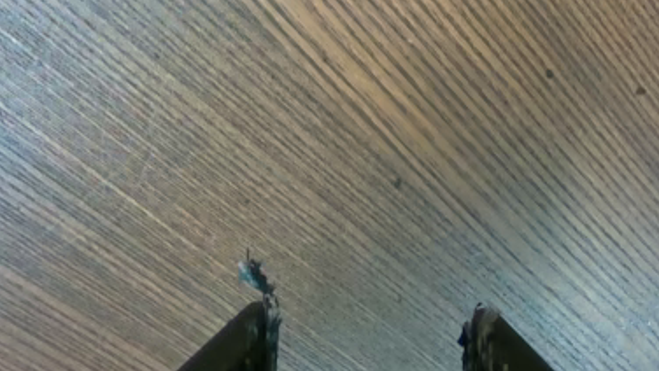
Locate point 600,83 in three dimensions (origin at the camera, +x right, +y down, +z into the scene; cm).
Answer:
(7.3, -2.7, 14.5)

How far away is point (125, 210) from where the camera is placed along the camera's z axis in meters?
0.15

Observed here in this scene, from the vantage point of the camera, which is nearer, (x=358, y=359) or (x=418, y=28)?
(x=418, y=28)

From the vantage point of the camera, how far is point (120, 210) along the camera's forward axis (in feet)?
0.50

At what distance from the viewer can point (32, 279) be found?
15.7 centimetres

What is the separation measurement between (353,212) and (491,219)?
0.04 m

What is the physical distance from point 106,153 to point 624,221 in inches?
5.65

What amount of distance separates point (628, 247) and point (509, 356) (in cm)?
11.0

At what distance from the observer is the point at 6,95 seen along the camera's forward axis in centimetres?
13.9

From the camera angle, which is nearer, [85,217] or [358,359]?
[85,217]

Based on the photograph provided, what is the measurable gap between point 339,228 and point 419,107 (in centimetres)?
3.9

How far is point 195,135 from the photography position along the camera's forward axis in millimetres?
145

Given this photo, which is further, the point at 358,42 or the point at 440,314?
the point at 440,314

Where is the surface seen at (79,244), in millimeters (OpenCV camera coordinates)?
(-64, 15, 154)

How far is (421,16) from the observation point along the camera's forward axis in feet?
0.45

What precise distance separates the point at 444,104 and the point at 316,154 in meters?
0.04

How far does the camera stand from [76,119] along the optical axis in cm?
14.2

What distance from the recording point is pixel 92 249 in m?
0.15

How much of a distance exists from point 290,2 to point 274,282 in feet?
0.25

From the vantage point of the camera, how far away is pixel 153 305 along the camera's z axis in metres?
0.16

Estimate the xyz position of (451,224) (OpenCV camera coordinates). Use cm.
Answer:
(3.4, 1.1, 15.8)
